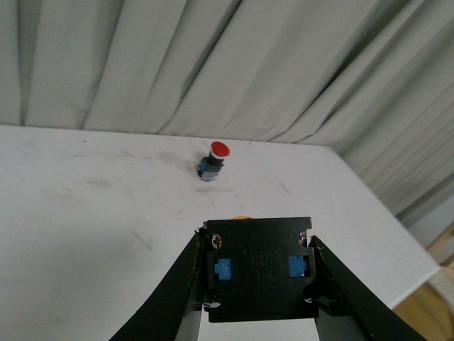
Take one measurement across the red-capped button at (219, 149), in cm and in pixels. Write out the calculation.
Physical span ≈ 3.5 cm
Edges: (213, 142), (226, 156)
Span in pixels = √((226 - 213)² + (156 - 142)²) = 19 px
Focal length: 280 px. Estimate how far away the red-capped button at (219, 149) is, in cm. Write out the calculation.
Depth = focal length × physical span / span in pixels = 280 × 3.5 / 19 = 51.6 cm
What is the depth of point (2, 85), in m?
0.372
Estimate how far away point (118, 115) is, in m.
0.493
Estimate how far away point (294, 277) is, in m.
0.085
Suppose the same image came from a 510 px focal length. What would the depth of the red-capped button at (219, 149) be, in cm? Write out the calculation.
Depth = focal length × physical span / span in pixels = 510 × 3.5 / 19 = 93.9 cm
